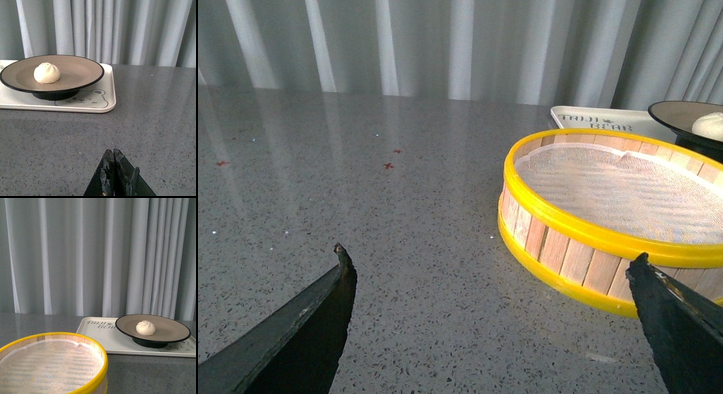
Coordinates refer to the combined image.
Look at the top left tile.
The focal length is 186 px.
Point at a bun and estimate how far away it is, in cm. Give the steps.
Pixel: (46, 73)
Endpoints: (34, 73), (60, 73)
Apparent span = 60 - 34 = 26 px
Actual span ~ 5.8 cm
Depth = focal length * actual span / apparent span = 186 * 5.8 / 26 = 41.5 cm
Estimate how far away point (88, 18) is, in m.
0.547
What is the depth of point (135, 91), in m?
0.459
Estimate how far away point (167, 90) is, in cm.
47.2
